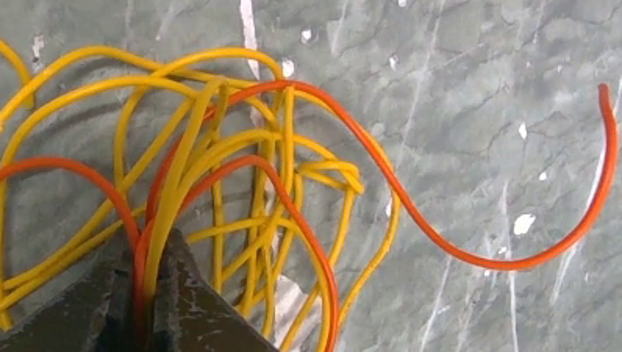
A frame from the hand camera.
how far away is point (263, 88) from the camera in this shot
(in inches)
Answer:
~6.0 in.
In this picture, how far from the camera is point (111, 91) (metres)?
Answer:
~0.138 m.
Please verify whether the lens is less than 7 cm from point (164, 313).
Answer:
Nope.
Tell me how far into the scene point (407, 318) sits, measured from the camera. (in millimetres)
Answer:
~200 mm.
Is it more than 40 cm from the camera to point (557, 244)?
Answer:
Nope.
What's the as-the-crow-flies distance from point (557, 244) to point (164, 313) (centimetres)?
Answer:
~16.5 cm.
